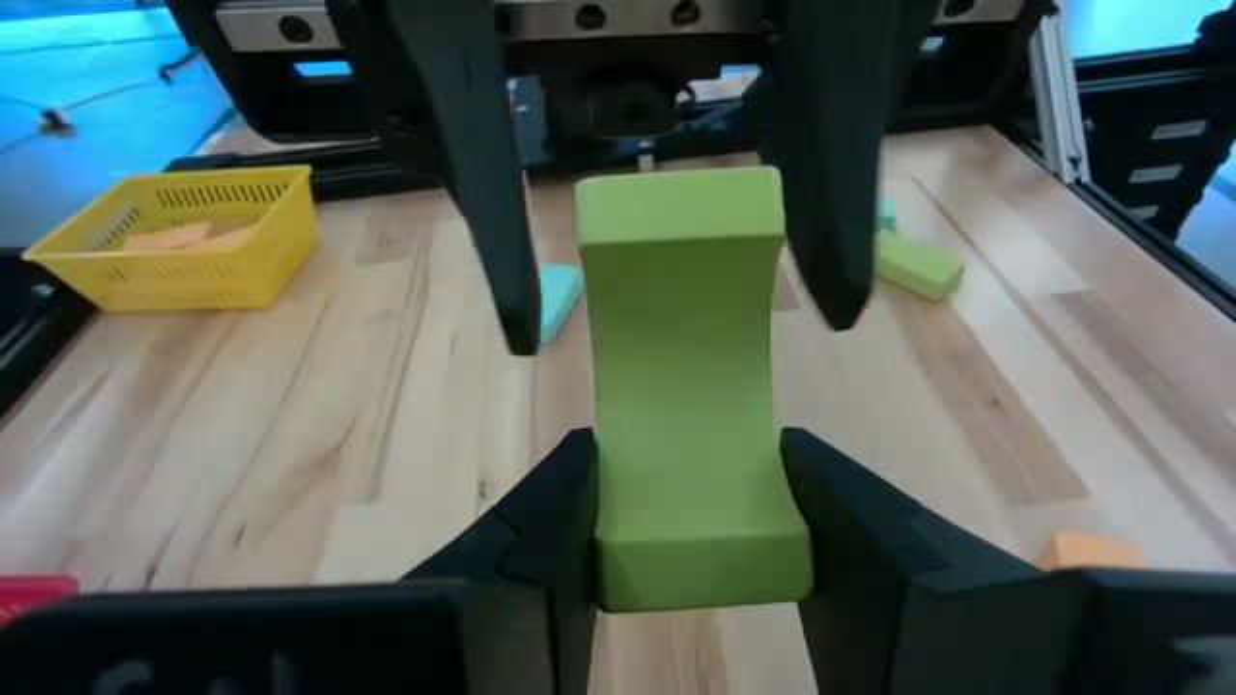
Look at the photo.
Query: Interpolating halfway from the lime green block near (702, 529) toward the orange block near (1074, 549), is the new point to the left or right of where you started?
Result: right
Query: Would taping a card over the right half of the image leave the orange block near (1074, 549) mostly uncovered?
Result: no
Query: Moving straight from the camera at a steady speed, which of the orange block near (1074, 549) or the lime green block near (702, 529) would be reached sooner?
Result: the lime green block
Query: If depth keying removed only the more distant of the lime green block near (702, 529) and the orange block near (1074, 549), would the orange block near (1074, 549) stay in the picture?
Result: no
